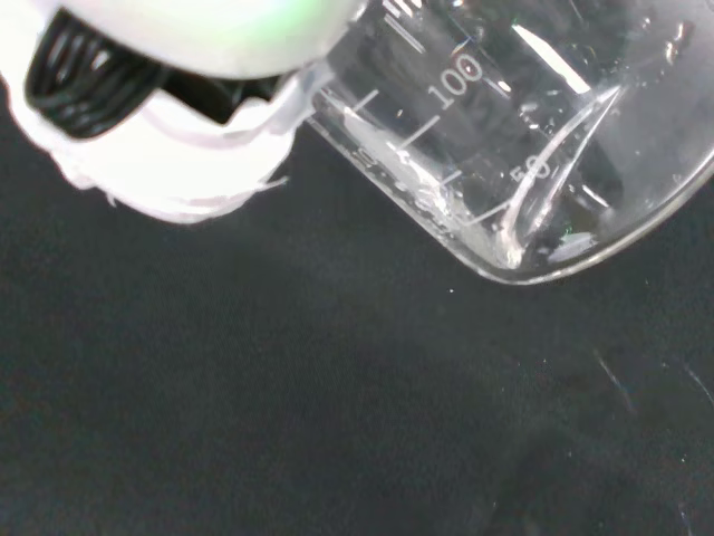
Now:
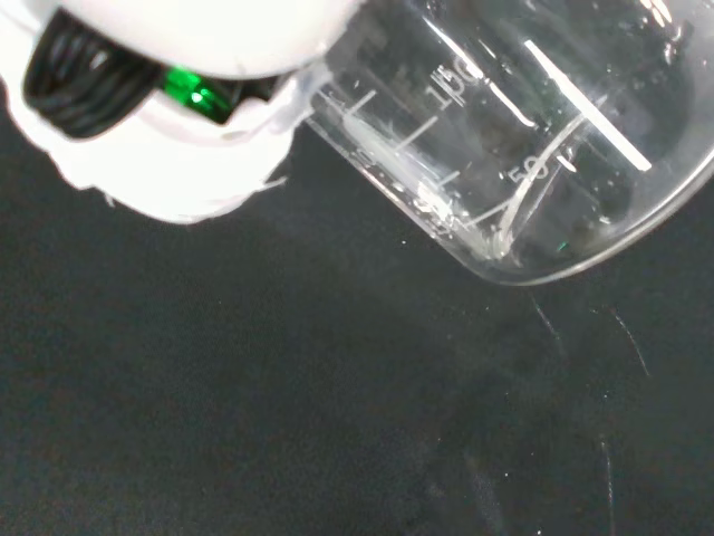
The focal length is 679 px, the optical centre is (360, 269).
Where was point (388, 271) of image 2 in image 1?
[435, 320]
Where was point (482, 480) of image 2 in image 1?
out of view
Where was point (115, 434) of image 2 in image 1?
[148, 486]
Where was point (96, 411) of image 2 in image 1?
[130, 461]
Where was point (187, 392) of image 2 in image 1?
[224, 443]
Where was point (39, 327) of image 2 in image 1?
[79, 373]
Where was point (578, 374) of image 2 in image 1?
[650, 435]
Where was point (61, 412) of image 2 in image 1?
[96, 461]
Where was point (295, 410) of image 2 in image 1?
[336, 465]
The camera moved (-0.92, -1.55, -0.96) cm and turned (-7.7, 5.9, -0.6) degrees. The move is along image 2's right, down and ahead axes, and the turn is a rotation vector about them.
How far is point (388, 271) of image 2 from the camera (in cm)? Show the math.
In image 1: (435, 320)
Lens distortion: small
Without the rotation = (435, 320) rotated by (7.7, -5.9, 0.6) degrees = (365, 229)
Parallax in y = 229 - 271 = -42 px
Pixels from centre = 229 - 269 = -40 px
Depth = (focal length * move down - pixels from centre * move ahead) / parallax = (679 * (-1.55) - (-40) * (-0.96)) / (-42) = (-1052.45 - 38.4) / (-42) = -1090.85 / (-42) = 26.0 cm
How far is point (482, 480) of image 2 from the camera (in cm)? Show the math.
In image 1: out of view, so can't triangulate
Estimated depth ≈ 25.4 cm
